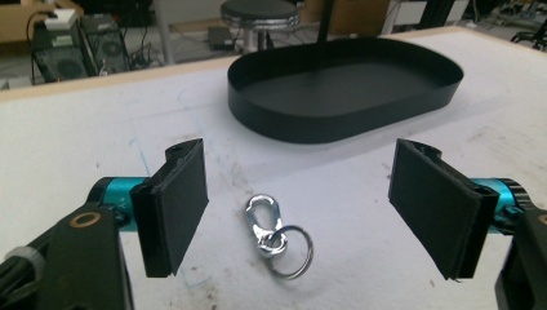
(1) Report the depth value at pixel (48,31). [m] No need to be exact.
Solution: That's 1.15m.
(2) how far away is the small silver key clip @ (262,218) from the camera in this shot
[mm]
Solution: It's 190mm away.
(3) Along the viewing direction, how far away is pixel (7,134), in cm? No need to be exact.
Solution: 24cm from the camera.
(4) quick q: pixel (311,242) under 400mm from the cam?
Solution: Yes
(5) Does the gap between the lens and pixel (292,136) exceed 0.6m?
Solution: No
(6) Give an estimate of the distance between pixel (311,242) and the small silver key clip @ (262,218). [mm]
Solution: Close to 36mm.
